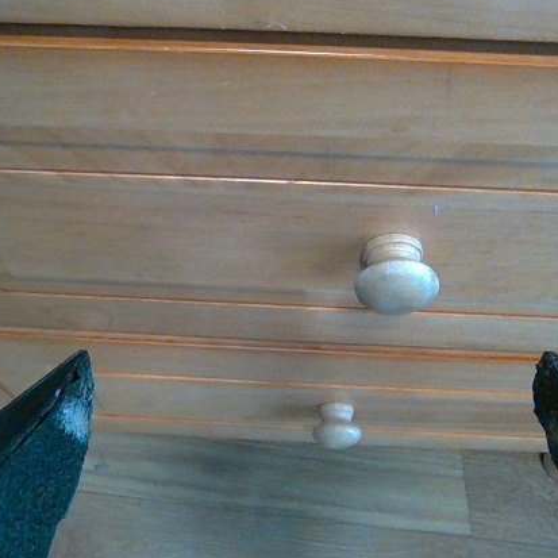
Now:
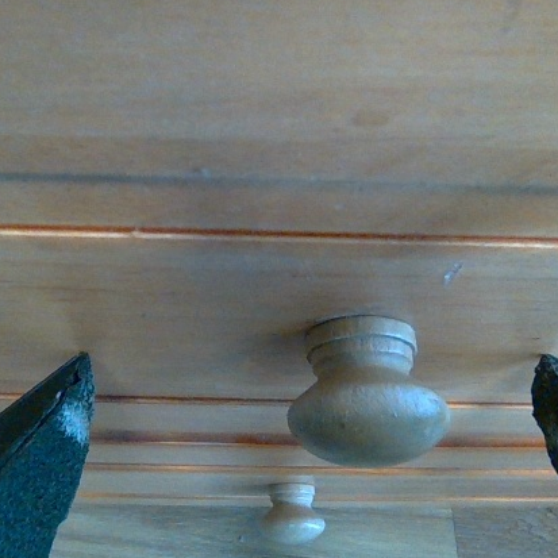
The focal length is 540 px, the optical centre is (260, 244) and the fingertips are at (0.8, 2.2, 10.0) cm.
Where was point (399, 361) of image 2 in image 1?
[413, 256]
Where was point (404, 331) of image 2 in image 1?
[416, 242]
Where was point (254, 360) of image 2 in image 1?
[335, 263]
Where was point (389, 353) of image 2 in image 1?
[407, 251]
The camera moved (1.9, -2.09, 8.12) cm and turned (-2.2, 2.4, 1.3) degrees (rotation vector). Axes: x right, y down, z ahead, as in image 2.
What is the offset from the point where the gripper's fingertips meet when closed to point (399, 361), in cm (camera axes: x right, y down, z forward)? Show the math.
In image 1: (413, 256)
Lens distortion: small
Without the rotation = (413, 256) rotated by (2.2, -2.4, -1.3) degrees = (389, 232)
Disparity in y = 232 - 361 = -129 px
Pixels from centre = 232 - 244 = -12 px
Depth = (focal length × move down - pixels from centre × move ahead) / disparity = (540 × (-2.09) - (-12) × 8.12) / (-129) = (-1128.6 - (-97.44)) / (-129) = -1031.16 / (-129) = 8.0 cm
Right of the camera = (x - centre x) × depth / focal length = (399 - 260) × 8.0 / 540 = 2.1 cm
Down from the camera = (y - centre y) × depth / focal length = (361 - 244) × 8.0 / 540 = 1.7 cm
Offset = (right, down, depth) - fingertips = (2.1, 1.7, 8.0) - (0.8, 2.2, 10.0) = (1.3, -0.5, -2.0) cm
Is that point where the fingertips would close? maybe
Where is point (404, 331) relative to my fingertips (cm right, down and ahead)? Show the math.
In image 1: (416, 242)
Lens distortion: small
Without the rotation = (416, 242) rotated by (2.2, -2.4, -1.3) degrees = (392, 218)
Disparity in y = 218 - 331 = -113 px
Pixels from centre = 218 - 244 = -26 px
Depth = (focal length × move down - pixels from centre × move ahead) / disparity = (540 × (-2.09) - (-26) × 8.12) / (-113) = (-1128.6 - (-211.12)) / (-113) = -917.48 / (-113) = 8.1 cm
Right of the camera = (x - centre x) × depth / focal length = (404 - 260) × 8.1 / 540 = 2.2 cm
Down from the camera = (y - centre y) × depth / focal length = (331 - 244) × 8.1 / 540 = 1.3 cm
Offset = (right, down, depth) - fingertips = (2.2, 1.3, 8.1) - (0.8, 2.2, 10.0) = (1.4, -0.9, -1.9) cm
Is that point where the fingertips would close? maybe
